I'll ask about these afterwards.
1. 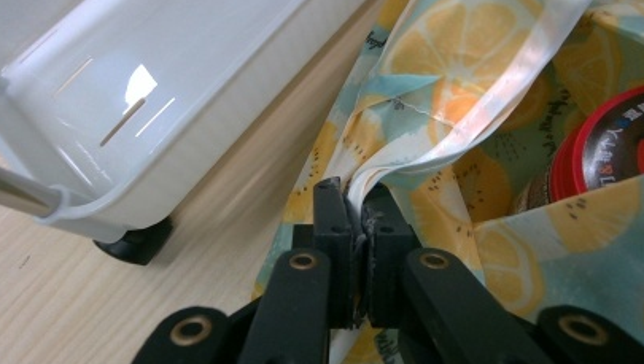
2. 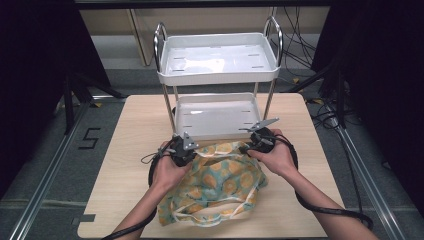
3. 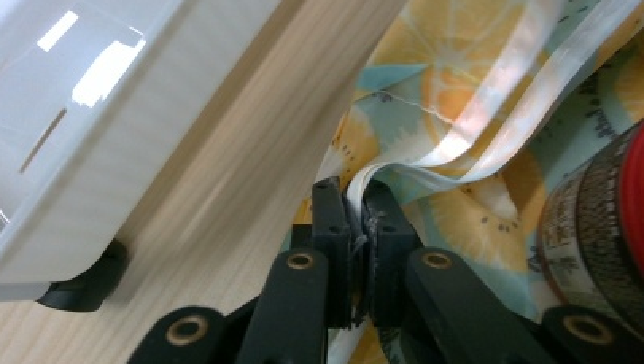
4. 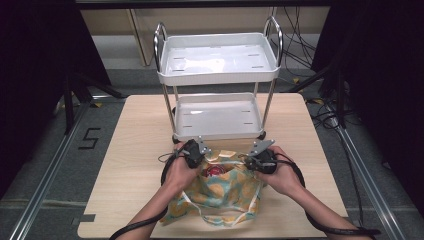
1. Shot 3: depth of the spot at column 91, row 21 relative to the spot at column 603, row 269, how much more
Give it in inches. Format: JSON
{"value_in": 4.1}
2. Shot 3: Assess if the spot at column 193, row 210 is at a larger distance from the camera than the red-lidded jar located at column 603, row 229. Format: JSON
{"value": true}
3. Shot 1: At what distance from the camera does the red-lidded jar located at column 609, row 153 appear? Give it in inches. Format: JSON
{"value_in": 4.0}
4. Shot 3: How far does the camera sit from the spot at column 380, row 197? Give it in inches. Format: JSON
{"value_in": 3.7}
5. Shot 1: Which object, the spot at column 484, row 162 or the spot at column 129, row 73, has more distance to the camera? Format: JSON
{"value": "spot at column 129, row 73"}
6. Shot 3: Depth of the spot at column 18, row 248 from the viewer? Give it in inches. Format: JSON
{"value_in": 4.1}
